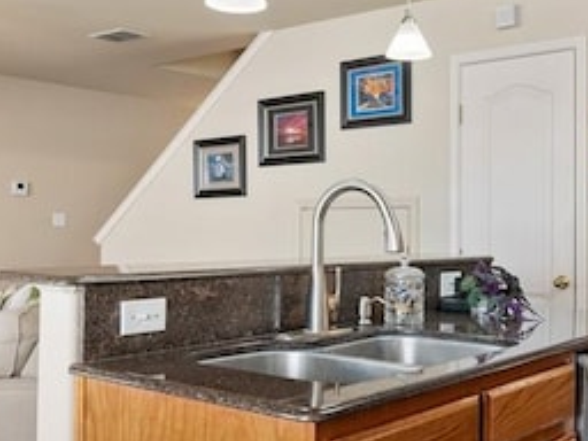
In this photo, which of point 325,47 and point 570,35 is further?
point 325,47

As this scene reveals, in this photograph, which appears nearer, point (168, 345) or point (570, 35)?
point (168, 345)

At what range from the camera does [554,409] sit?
1.91 meters

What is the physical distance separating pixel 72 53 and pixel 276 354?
4740 millimetres

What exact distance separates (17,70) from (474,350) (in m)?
5.61

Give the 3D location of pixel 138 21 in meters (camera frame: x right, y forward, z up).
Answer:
(-0.94, 5.26, 1.21)

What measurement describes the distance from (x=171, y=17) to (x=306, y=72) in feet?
2.87

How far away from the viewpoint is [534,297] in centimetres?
402

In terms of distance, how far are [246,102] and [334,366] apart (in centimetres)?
380

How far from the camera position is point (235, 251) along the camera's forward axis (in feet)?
18.5

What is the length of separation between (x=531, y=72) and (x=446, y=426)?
3.06 metres

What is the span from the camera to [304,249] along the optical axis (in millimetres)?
5244

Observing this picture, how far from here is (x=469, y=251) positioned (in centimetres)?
443

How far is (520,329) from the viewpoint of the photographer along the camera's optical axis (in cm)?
227

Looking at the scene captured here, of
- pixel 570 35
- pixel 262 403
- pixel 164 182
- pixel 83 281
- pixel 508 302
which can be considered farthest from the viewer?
pixel 164 182

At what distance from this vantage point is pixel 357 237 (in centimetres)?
494

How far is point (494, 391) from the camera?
5.55 ft

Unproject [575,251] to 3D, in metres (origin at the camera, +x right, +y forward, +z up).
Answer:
(1.39, 3.99, -0.15)

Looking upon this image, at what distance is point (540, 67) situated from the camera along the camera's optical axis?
4.18m

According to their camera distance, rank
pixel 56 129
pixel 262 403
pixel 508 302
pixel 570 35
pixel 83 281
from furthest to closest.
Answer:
pixel 56 129 > pixel 570 35 > pixel 508 302 > pixel 83 281 > pixel 262 403

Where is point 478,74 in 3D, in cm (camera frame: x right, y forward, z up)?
(99, 441, 77)

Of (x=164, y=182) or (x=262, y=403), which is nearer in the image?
(x=262, y=403)

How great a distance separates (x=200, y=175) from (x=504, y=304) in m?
3.63
